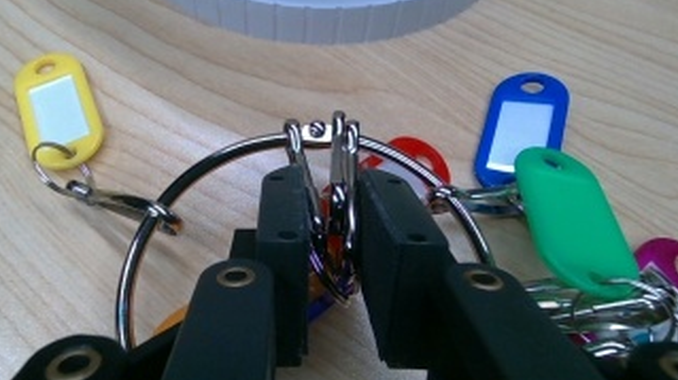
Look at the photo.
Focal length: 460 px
Would the robot find the yellow tag at [54, 96] too wide for its fingers, which open to 2 in?
Options: No | Yes
No
In the image, does the yellow tag at [54, 96] appear up or down from the green tag at [572, 223]?
Options: down | up
up
Which direction, right or left, would a robot push the green tag at [572, 223] to get it to the yellow tag at [54, 96]?
Options: left | right
left
